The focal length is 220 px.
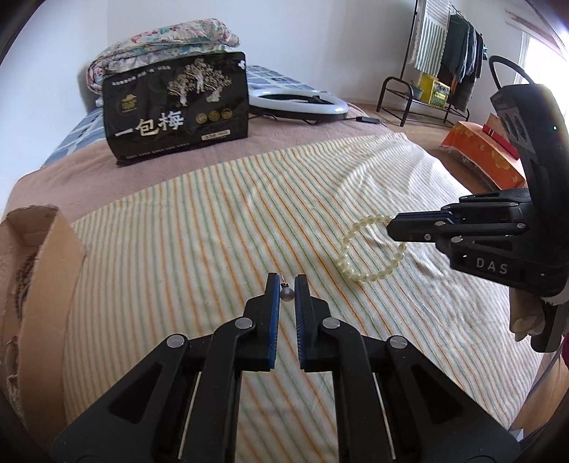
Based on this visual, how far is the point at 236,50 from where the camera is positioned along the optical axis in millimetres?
1109

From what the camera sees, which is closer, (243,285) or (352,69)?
(243,285)

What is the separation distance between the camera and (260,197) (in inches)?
9.44

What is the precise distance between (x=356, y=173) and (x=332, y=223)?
0.109 meters

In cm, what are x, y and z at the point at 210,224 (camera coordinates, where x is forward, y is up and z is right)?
(20.8, 0.0, -7.3)

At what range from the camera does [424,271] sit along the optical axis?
0.189m

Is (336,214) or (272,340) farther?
(336,214)

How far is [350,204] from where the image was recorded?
9.56 inches

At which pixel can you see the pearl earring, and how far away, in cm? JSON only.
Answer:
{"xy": [287, 293], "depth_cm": 11.8}

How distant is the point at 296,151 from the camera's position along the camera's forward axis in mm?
310

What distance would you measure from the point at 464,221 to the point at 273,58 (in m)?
1.660

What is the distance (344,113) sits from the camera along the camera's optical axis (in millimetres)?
431

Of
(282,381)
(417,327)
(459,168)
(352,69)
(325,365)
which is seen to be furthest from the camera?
(352,69)

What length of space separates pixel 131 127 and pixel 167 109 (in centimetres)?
6.3

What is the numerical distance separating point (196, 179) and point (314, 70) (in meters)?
1.707

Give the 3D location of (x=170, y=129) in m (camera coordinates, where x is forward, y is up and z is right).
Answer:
(0.276, 0.144, -0.173)

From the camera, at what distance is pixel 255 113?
413mm

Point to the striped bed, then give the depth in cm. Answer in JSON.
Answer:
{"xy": [221, 199], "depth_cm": 23.2}

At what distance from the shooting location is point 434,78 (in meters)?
1.382
